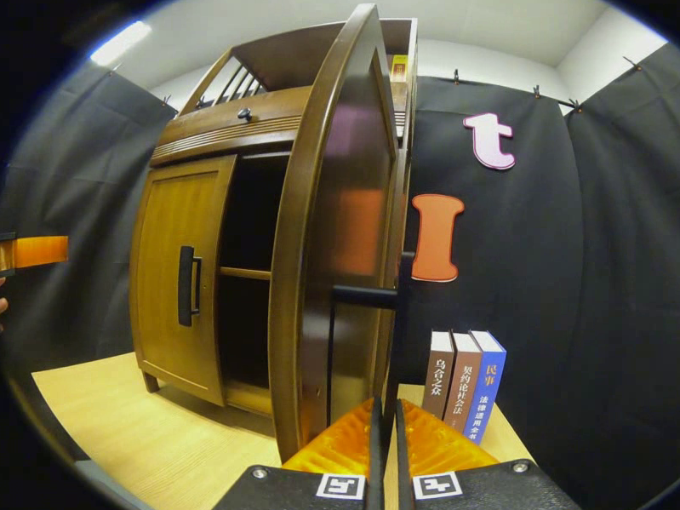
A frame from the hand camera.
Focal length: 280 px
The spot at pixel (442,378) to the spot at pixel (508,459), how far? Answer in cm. Close to 27.4 cm.
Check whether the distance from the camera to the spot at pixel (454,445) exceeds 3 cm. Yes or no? yes
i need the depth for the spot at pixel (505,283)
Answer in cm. That's 77.2 cm.
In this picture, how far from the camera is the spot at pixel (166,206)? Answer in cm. 47.8 cm from the camera.
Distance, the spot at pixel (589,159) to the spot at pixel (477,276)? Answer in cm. Looks like 74.0 cm.
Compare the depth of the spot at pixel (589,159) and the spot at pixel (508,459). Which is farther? The spot at pixel (589,159).
